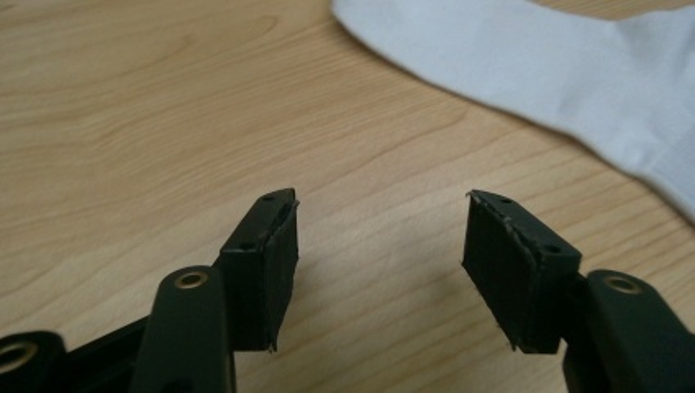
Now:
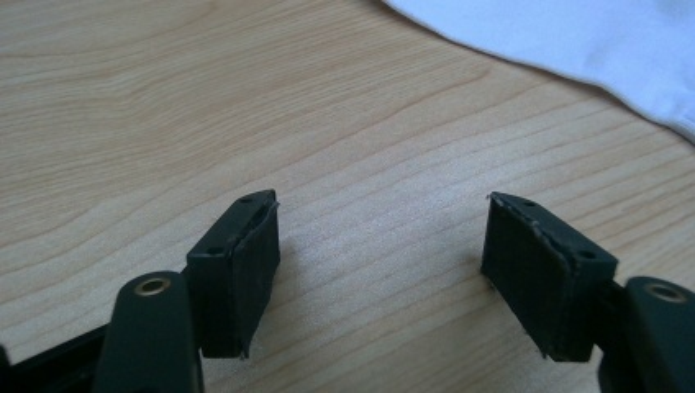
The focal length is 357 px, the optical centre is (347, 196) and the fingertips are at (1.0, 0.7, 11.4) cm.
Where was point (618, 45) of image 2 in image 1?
[590, 91]
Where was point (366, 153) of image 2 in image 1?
[340, 205]
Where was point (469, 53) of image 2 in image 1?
[445, 95]
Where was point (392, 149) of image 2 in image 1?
[366, 201]
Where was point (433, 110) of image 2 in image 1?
[407, 158]
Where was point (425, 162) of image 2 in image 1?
[400, 215]
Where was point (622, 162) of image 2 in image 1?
[591, 216]
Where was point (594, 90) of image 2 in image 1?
[565, 137]
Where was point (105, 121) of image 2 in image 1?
[72, 170]
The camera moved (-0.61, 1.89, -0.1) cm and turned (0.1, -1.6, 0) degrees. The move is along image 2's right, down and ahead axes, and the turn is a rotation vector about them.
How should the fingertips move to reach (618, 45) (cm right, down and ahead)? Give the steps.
Same point in image 1: (590, 91)
Lens distortion: small
Corrected for the turn = (590, 91) rotated by (-0.1, 1.6, 0) degrees = (605, 90)
Disparity in y = 90 - 45 = 45 px
Pixels from centre = 90 - 196 = -106 px
Depth = (focal length * move down - pixels from centre * move ahead) / disparity = (357 * 1.89 - (-106) * (-0.1)) / 45 = (674.73 - 10.6) / 45 = 664.13 / 45 = 14.8 cm
Right of the camera: about 11.4 cm
Down from the camera: about -6.4 cm
From the fingertips = (right, down, depth) - fingertips = (11.4, -6.4, 14.8) - (1.0, 0.7, 11.4) = (10.4, -7.1, 3.4) cm
Between the fingers? no
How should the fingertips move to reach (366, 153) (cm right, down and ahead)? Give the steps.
Same point in image 1: (340, 205)
Lens distortion: small
Corrected for the turn = (340, 205) rotated by (-0.1, 1.6, 0) degrees = (350, 206)
Disparity in y = 206 - 153 = 53 px
Pixels from centre = 206 - 196 = 10 px
Depth = (focal length * move down - pixels from centre * move ahead) / disparity = (357 * 1.89 - 10 * (-0.1)) / 53 = (674.73 - (-1)) / 53 = 675.73 / 53 = 12.7 cm
Right of the camera = (x - centre x) * depth / focal length = (366 - 347) * 12.7 / 357 = 0.7 cm
Down from the camera = (y - centre y) * depth / focal length = (153 - 196) * 12.7 / 357 = -1.5 cm
From the fingertips = (right, down, depth) - fingertips = (0.7, -1.5, 12.7) - (1.0, 0.7, 11.4) = (-0.3, -2.2, 1.3) cm
Between the fingers? no
